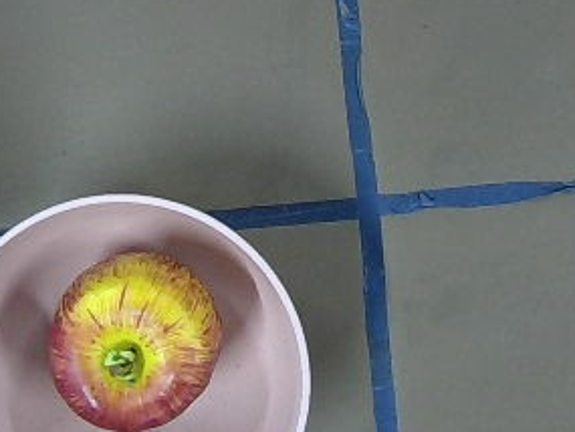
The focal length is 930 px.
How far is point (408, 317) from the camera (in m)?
0.434
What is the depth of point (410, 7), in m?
0.430
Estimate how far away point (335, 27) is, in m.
0.431
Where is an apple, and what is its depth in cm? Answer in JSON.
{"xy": [138, 330], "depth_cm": 37.3}
